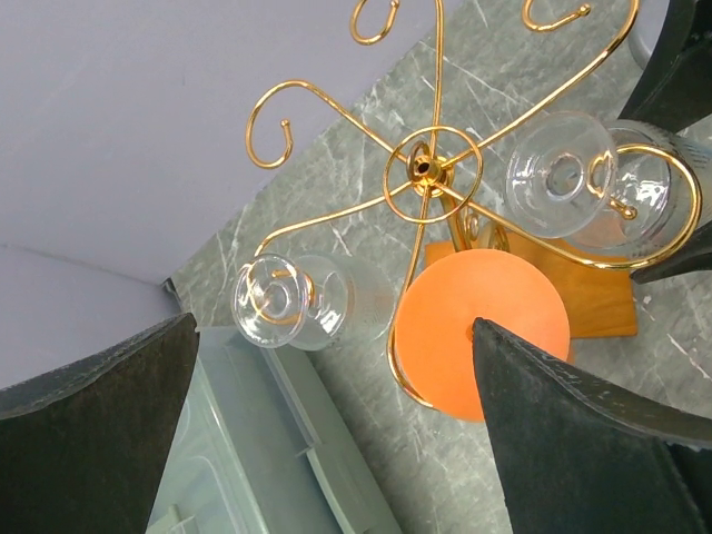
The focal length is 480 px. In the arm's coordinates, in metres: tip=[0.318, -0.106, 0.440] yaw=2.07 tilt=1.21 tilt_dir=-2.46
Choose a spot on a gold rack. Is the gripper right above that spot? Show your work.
Gold rack: at (429, 167)
Where the gripper would land: (415, 353)
Offset right in the image ≈ 0.007 m
Offset up in the image ≈ 0.098 m
Image right, in the arm's axes = (cos(yaw), sin(yaw)) = (cos(2.07), sin(2.07)) = (-0.479, 0.878)
Image up, in the arm's axes = (-sin(yaw), cos(yaw)) = (-0.878, -0.479)
Move = offset right * image right + offset up * image up = 0.007 * (-0.479, 0.878) + 0.098 * (-0.878, -0.479) = (-0.089, -0.041) m
Target = tip + move = (0.318, -0.106) + (-0.089, -0.041) = (0.229, -0.147) m
Distance to move = sqrt((-0.089)^2 + (-0.041)^2) = 0.098 m
Lined up (within 0.02 m)? 0.098 >= 0.02, so no
